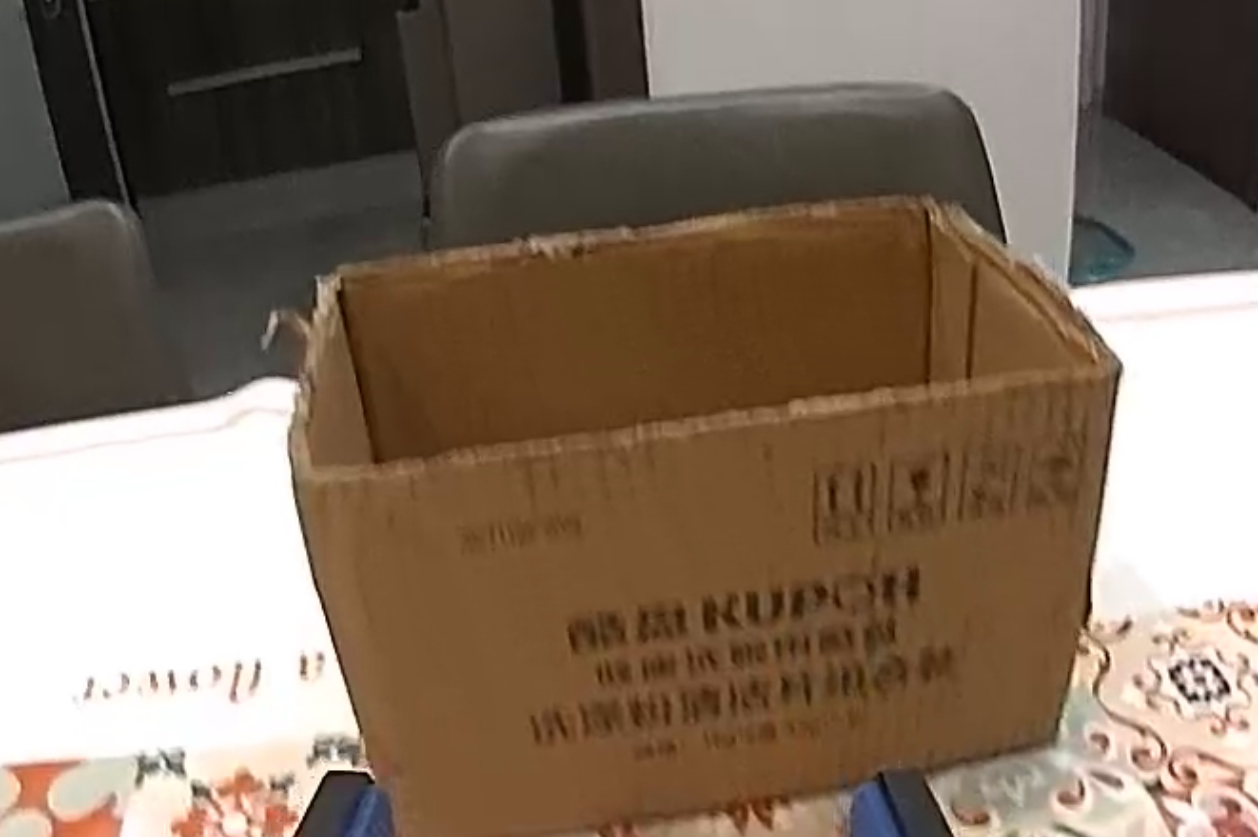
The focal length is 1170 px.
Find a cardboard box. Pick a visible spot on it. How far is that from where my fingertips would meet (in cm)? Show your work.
Where the fingertips would meet: pixel (618, 807), depth ~ 13.1 cm
Cardboard box: pixel (691, 518), depth ~ 30.9 cm
Forward = object depth - fingertip depth = 30.9 - 13.1 = 17.8 cm
Right of the fingertips ~ 1.9 cm
Down from the fingertips ~ -3.1 cm
Straight-line distance = sqrt(forward**2 + right**2 + down**2) = sqrt(17.8**2 + 1.9**2 + (-3.1)**2) = 18.2 cm
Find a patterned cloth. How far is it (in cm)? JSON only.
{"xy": [1241, 792], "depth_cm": 35.7}
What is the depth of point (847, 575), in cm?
32.6
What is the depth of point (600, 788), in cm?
36.4
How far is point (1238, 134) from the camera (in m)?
2.705
